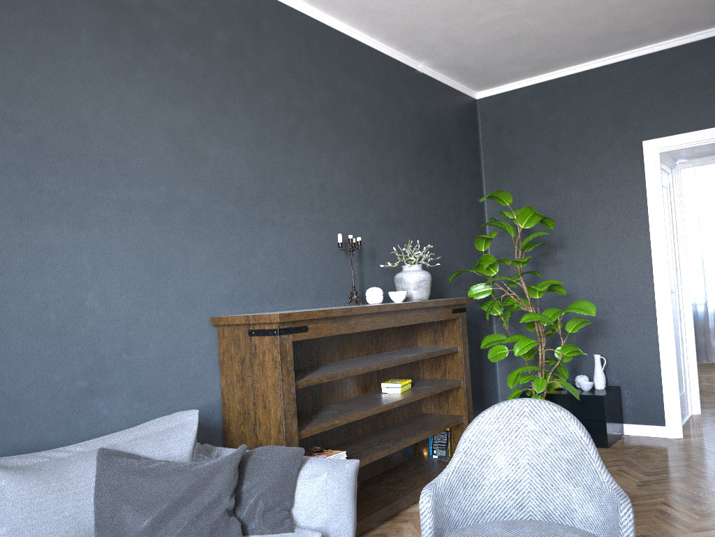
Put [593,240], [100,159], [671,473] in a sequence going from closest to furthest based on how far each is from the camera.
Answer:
1. [100,159]
2. [671,473]
3. [593,240]

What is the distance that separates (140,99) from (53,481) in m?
1.65

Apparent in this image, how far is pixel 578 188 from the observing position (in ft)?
16.8

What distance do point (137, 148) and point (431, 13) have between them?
2211 mm

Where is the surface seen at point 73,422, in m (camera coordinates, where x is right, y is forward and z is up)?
(-1.11, 2.41, -0.56)

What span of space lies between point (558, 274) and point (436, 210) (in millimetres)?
1233

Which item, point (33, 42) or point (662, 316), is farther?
point (662, 316)

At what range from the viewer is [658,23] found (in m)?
4.36

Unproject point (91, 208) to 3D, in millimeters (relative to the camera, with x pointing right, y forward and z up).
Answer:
(-1089, 2538, 288)

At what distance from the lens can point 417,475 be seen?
3847 mm

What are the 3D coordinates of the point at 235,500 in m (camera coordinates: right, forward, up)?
(-0.43, 2.18, -0.78)

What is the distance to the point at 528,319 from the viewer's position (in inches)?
159

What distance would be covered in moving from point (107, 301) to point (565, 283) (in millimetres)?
3825

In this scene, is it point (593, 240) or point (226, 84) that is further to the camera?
point (593, 240)

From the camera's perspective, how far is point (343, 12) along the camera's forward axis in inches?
153

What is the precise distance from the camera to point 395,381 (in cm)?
390

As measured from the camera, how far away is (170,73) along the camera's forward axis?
2904 millimetres

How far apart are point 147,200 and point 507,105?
12.2 ft

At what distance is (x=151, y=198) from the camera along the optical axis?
109 inches

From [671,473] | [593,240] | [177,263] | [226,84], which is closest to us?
[177,263]

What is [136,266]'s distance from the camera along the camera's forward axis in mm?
2686

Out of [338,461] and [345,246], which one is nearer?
[338,461]

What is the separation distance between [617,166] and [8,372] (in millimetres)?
4458
